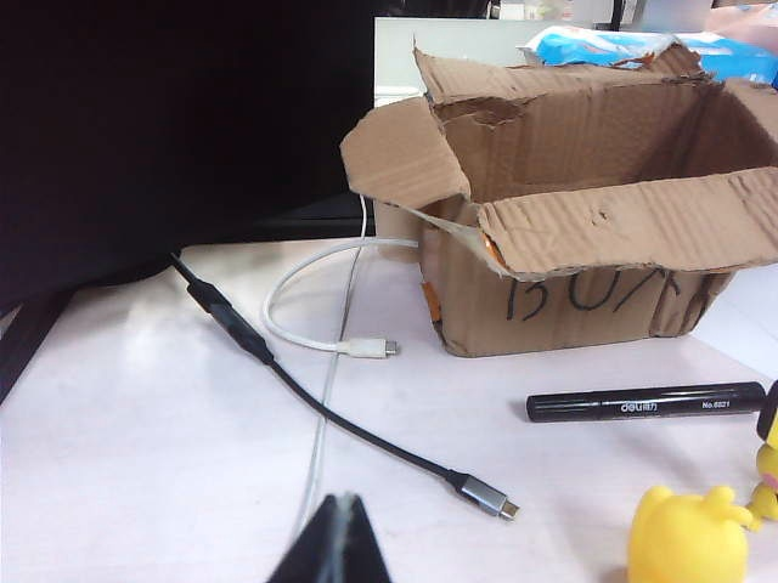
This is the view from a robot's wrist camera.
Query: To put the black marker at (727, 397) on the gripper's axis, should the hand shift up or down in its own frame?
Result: down
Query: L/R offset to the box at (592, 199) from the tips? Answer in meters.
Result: right: 0.102
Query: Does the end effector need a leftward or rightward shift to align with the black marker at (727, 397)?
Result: right
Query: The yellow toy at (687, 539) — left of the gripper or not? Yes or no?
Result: no
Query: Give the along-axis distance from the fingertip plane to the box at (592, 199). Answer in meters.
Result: 0.195
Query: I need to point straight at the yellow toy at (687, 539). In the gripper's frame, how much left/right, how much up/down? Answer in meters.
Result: right: 0.116; down: 0.102
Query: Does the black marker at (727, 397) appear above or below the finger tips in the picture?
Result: above
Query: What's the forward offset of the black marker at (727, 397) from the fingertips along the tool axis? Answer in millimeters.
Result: 187
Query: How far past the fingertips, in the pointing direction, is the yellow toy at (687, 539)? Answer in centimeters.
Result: 7.3
